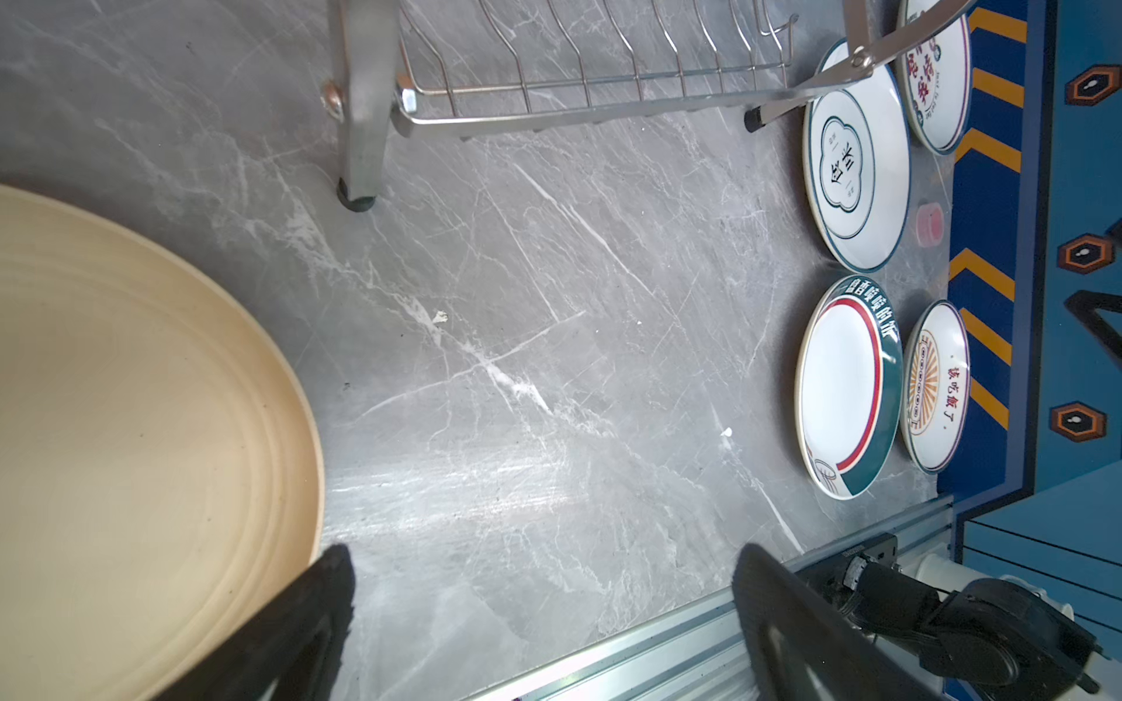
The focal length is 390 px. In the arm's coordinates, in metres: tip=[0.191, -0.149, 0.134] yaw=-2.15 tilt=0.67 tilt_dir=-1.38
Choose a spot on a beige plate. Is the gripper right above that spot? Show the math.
Beige plate: at (121, 425)
Where the gripper would land: (421, 446)
Gap right in the picture ≈ -0.110 m
Gap up in the picture ≈ 0.021 m
Picture right, in the arm's axes = (cos(yaw), sin(yaw)) = (cos(-2.15), sin(-2.15)) = (-0.547, -0.837)
Picture up, in the arm's axes = (-sin(yaw), cos(yaw)) = (0.837, -0.547)
Move = gap right × picture right + gap up × picture up = -0.110 × (-0.547, -0.837) + 0.021 × (0.837, -0.547) = (0.078, 0.081) m
Goal = tip + move = (0.191, -0.149) + (0.078, 0.081) = (0.269, -0.068) m
Length of the move = √(0.078² + 0.081²) = 0.112 m
Lined up (within 0.02 m)? 0.112 ≥ 0.02, so no
